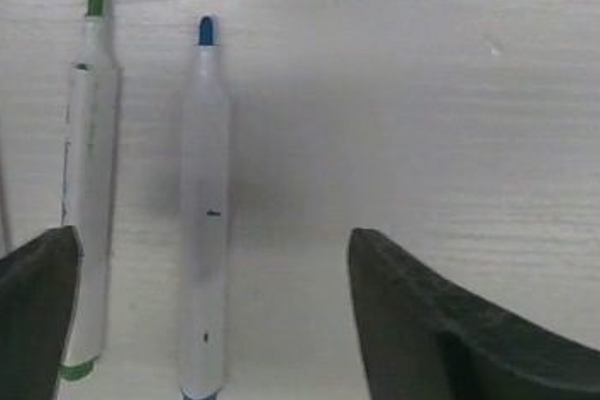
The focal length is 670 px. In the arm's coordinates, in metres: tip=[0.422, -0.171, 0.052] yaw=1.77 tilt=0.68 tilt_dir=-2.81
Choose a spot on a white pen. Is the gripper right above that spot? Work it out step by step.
White pen: at (205, 114)
Where the gripper would land: (230, 200)
Offset right in the picture ≈ -0.006 m
Offset up in the picture ≈ 0.024 m
Picture right, in the arm's axes = (cos(yaw), sin(yaw)) = (cos(1.77), sin(1.77)) = (-0.198, 0.980)
Picture up, in the arm's axes = (-sin(yaw), cos(yaw)) = (-0.980, -0.198)
Move = offset right * picture right + offset up * picture up = -0.006 * (-0.198, 0.980) + 0.024 * (-0.980, -0.198) = (-0.022, -0.011) m
Goal = tip + move = (0.422, -0.171) + (-0.022, -0.011) = (0.400, -0.182) m
Length of the move = sqrt((-0.022)^2 + (-0.011)^2) = 0.025 m
Lined up (within 0.02 m)? 0.025 >= 0.02, so no
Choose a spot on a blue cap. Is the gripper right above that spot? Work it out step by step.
Blue cap: at (205, 39)
Where the gripper would land: (230, 200)
Offset right in the picture ≈ -0.006 m
Offset up in the picture ≈ 0.043 m
Picture right, in the arm's axes = (cos(yaw), sin(yaw)) = (cos(1.77), sin(1.77)) = (-0.198, 0.980)
Picture up, in the arm's axes = (-sin(yaw), cos(yaw)) = (-0.980, -0.198)
Move = offset right * picture right + offset up * picture up = -0.006 * (-0.198, 0.980) + 0.043 * (-0.980, -0.198) = (-0.041, -0.014) m
Goal = tip + move = (0.422, -0.171) + (-0.041, -0.014) = (0.381, -0.185) m
Length of the move = sqrt((-0.041)^2 + (-0.014)^2) = 0.043 m
Lined up (within 0.02 m)? 0.043 >= 0.02, so no
